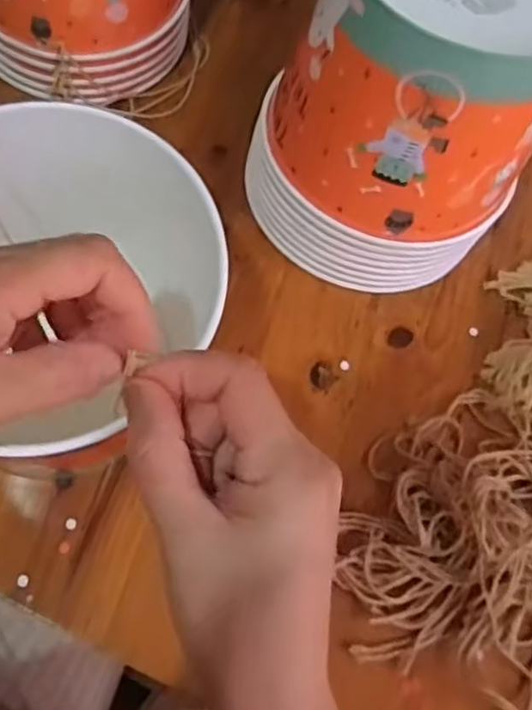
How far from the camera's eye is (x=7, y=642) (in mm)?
494

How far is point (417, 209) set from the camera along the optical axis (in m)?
0.384

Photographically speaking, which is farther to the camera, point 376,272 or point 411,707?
point 376,272

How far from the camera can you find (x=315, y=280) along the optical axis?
449 millimetres

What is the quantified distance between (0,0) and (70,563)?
34.5 cm

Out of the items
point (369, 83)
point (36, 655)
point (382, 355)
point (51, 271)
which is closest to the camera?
point (51, 271)

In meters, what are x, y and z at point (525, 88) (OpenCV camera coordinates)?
(0.120, -0.125, 0.319)

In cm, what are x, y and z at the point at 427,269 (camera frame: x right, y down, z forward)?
(10.2, -5.8, 45.9)

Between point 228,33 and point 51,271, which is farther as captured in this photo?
point 228,33

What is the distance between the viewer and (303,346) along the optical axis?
435 millimetres

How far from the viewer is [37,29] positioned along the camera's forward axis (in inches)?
16.00

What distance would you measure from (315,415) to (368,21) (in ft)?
0.730

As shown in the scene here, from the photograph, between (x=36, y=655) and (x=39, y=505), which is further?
(x=36, y=655)

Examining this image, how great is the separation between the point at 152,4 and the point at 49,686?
1.540 feet

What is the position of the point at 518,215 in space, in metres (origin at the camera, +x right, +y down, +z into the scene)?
(0.176, -0.102, 0.503)

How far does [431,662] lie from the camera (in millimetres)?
387

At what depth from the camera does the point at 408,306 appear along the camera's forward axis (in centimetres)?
46.2

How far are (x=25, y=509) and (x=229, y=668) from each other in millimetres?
181

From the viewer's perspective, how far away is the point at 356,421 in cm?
42.7

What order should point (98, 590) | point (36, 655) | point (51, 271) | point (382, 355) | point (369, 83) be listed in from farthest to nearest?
point (36, 655) > point (382, 355) > point (98, 590) > point (369, 83) > point (51, 271)

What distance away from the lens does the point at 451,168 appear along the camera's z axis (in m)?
0.354

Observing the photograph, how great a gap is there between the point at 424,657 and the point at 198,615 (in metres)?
0.187

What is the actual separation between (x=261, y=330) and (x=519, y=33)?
21.6cm
